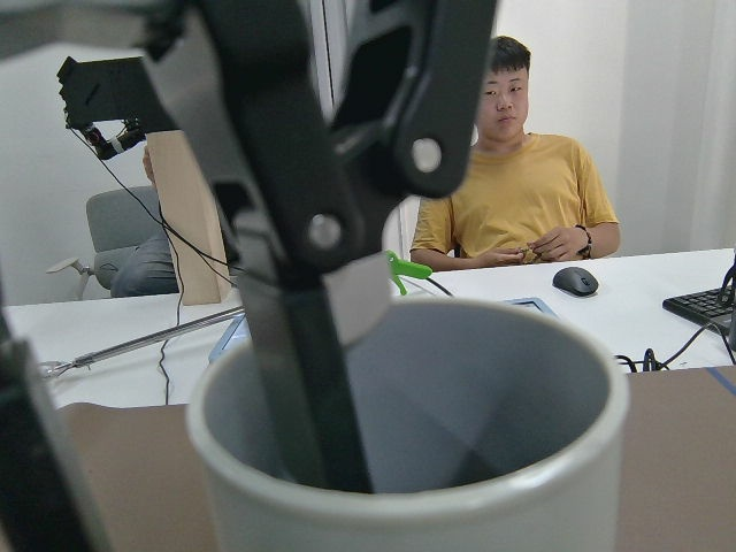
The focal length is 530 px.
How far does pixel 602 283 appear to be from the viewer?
3.791 feet

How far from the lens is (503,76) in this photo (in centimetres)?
143.6

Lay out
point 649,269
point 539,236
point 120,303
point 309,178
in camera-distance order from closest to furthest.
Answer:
point 309,178
point 649,269
point 120,303
point 539,236

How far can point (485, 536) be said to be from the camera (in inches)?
3.30

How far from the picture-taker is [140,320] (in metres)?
1.20

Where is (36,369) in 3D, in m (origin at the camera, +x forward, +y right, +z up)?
(0.117, -0.074, -0.021)

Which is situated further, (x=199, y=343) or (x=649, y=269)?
(x=649, y=269)

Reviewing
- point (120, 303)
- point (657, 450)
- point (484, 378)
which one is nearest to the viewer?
point (484, 378)

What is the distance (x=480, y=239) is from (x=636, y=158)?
1.34 metres

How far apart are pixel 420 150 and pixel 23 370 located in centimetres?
9.5

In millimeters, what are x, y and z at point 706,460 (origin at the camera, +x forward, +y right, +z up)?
(478, 304, -168)

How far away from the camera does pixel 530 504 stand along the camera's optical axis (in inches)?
3.28

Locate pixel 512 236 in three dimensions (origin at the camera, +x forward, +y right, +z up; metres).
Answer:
(1.464, 0.393, 0.104)

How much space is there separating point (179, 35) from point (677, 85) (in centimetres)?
271.7

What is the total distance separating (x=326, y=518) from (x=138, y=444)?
1.877 ft

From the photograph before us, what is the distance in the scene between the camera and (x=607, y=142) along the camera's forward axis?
240.7 cm

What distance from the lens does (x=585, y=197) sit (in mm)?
1537

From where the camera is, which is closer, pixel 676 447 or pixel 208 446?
pixel 208 446

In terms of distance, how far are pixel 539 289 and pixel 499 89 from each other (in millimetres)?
617

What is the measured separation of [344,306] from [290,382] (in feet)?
0.06

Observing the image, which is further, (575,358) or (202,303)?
(202,303)

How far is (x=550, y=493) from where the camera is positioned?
0.08 metres

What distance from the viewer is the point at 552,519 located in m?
0.09
